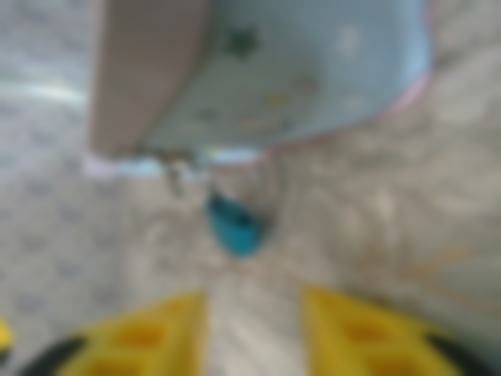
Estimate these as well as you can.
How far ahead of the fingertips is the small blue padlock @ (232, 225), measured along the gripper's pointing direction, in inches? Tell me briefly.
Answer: About 1.7 inches along the axis.
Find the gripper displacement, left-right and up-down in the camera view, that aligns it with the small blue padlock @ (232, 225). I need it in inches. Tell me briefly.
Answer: Move the gripper 0.4 inches to the left and 0.1 inches up.
